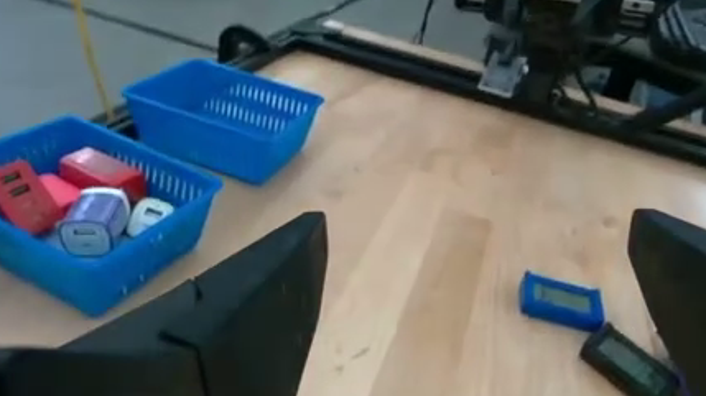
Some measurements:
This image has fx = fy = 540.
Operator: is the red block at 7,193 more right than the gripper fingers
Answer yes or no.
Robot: no
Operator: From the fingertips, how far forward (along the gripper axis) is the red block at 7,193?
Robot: Approximately 191 millimeters.
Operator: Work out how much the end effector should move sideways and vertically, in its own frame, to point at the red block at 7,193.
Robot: Left by 265 millimeters, down by 86 millimeters.
